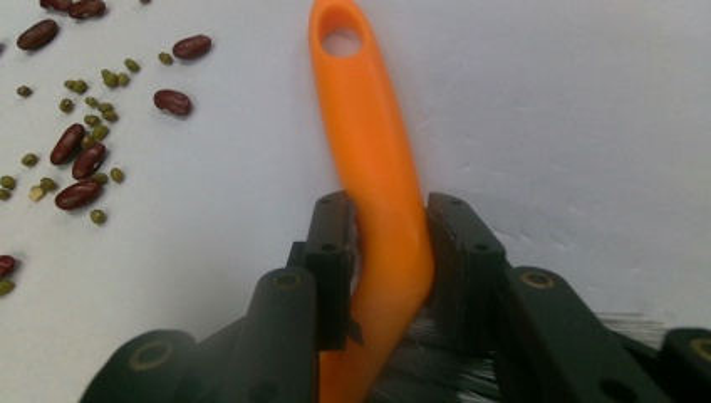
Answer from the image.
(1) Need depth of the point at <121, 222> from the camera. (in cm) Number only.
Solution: 12.4
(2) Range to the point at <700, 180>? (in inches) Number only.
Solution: 4.1
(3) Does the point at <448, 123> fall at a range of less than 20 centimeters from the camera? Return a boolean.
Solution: true
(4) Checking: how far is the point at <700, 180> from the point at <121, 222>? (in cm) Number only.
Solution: 18.2
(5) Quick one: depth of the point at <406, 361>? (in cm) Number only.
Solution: 8.3
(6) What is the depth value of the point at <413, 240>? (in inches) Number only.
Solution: 3.4
